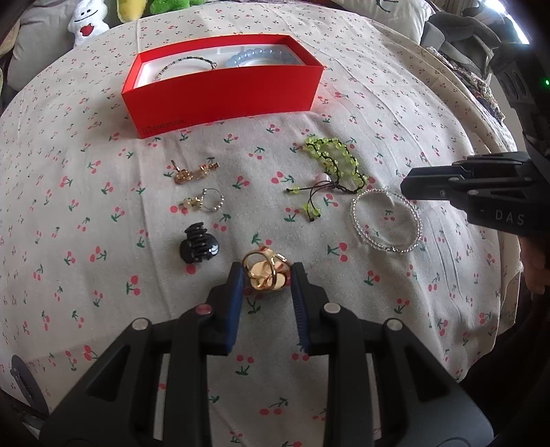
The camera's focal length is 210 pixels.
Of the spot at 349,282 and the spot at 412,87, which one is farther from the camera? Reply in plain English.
The spot at 412,87 is more distant.
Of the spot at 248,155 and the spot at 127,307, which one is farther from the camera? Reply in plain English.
The spot at 248,155 is more distant.
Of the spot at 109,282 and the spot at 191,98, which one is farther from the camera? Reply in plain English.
The spot at 191,98 is more distant.
